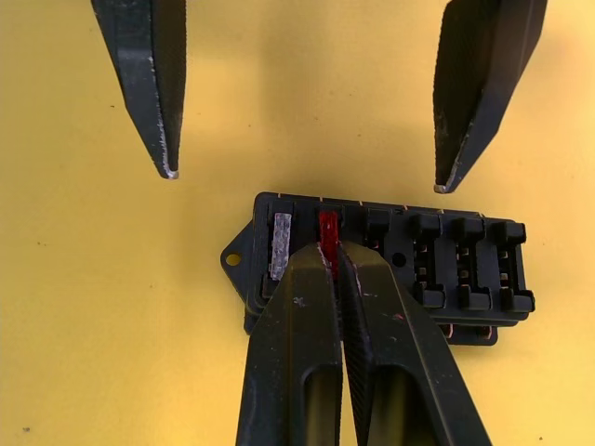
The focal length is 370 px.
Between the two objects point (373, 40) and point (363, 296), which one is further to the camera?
point (373, 40)

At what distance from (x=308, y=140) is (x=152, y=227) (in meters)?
0.07

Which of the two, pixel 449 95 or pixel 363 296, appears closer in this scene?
pixel 363 296

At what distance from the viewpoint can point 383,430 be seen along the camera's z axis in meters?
0.06

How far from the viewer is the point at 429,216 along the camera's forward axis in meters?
0.12

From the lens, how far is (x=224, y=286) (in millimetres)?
126

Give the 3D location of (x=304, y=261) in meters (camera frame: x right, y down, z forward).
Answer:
(0.002, 0.009, 0.083)

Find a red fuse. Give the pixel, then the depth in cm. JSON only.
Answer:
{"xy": [327, 229], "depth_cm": 10.8}

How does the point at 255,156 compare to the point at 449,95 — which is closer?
the point at 449,95

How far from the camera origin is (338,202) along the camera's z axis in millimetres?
123

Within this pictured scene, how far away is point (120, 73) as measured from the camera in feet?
0.24

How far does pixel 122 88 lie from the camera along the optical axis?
3.05 inches

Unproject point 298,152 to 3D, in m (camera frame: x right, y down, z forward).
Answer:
(0.001, -0.027, 0.147)

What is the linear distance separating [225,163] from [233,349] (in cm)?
6.7

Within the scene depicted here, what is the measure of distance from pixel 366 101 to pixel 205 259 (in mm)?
95

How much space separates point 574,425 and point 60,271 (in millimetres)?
188

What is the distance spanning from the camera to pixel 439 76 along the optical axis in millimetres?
104

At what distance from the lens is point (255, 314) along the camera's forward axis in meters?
0.12
